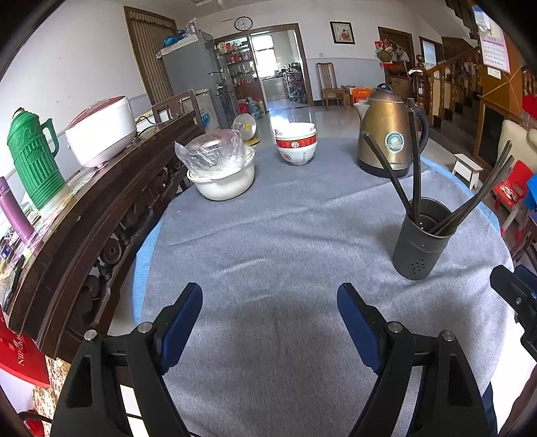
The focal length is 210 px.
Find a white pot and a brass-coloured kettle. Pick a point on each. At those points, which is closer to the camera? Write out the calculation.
White pot: pixel (224, 188), depth ≈ 47.8 cm
Brass-coloured kettle: pixel (383, 114), depth ≈ 36.8 cm
Compare the depths: 36.8 < 47.8
Closer: brass-coloured kettle
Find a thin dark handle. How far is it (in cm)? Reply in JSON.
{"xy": [372, 143], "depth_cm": 17.2}
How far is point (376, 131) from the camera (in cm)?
40.0
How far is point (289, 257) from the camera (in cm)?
34.3
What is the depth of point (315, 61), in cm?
309.2
